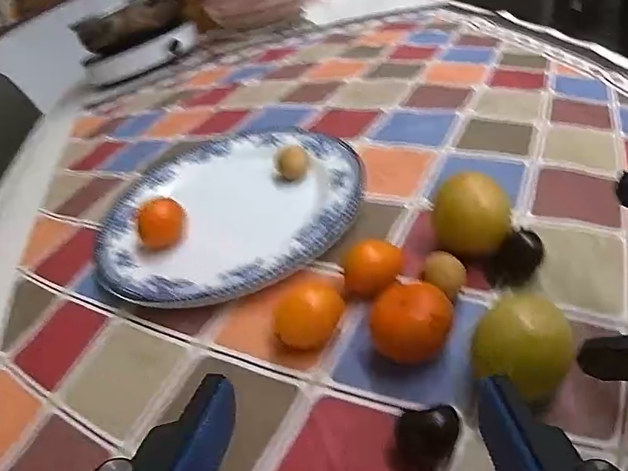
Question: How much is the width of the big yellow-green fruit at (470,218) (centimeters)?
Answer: Around 4.6 cm across.

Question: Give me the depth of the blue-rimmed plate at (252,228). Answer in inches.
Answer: That's 12.7 in.

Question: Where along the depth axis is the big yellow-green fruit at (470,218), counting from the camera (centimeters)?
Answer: About 24.7 cm from the camera.

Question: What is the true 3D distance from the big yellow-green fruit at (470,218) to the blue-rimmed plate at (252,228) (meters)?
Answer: 0.158 m

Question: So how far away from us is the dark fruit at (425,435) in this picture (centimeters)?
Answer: It's about 17.4 cm away.

